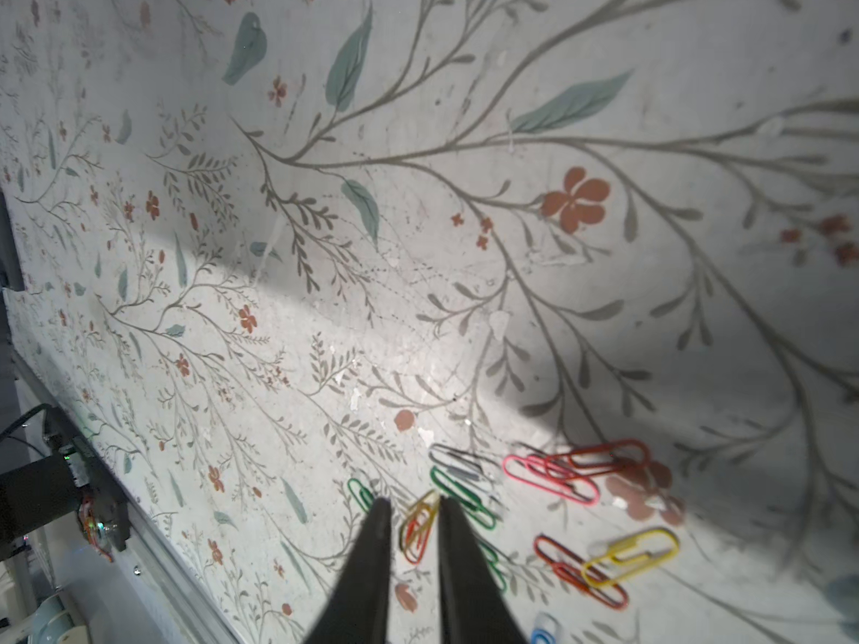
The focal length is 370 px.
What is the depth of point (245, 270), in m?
0.184
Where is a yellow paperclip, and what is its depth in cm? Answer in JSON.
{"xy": [643, 560], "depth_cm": 10.3}
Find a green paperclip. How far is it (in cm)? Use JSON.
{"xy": [487, 519], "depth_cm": 13.0}
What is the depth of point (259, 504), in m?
0.218
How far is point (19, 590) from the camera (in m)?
0.944
